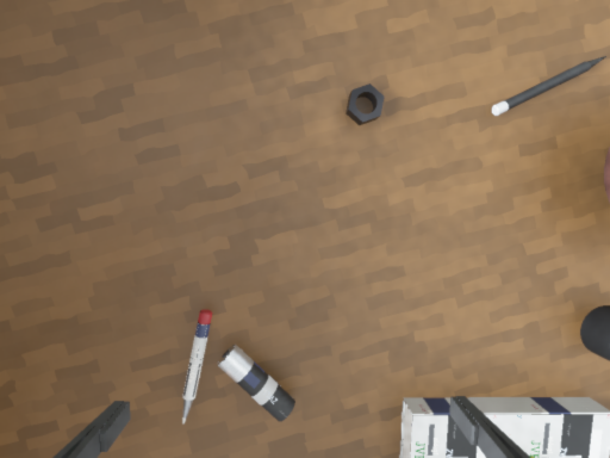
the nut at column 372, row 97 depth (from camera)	267 millimeters
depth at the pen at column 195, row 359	276 millimeters
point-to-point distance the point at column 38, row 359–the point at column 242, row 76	285 millimeters
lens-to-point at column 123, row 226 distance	274 millimeters
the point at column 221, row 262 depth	280 millimeters
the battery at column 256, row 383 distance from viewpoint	270 millimeters
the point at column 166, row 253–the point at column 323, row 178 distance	143 millimeters
